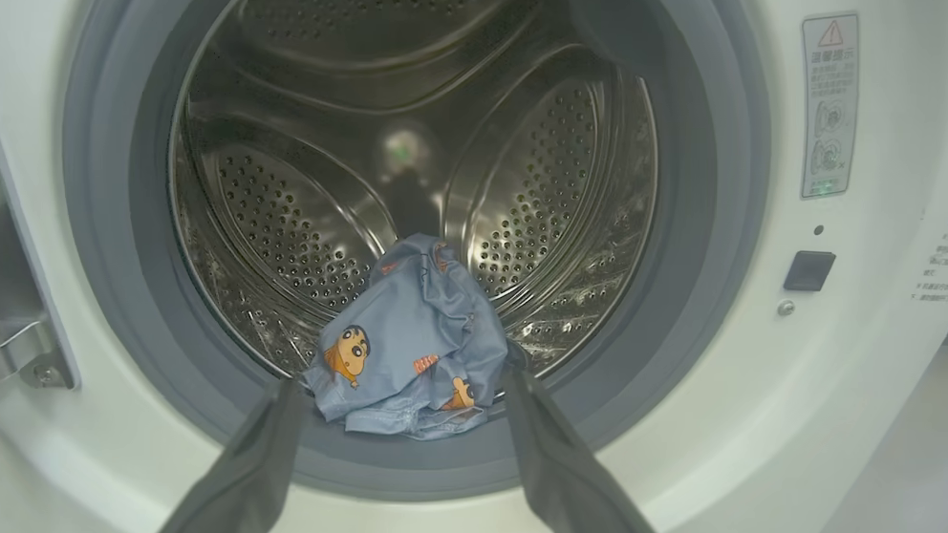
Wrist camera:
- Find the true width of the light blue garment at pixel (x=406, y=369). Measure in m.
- 0.13 metres
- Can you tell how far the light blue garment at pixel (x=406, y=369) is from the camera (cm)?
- 35 centimetres
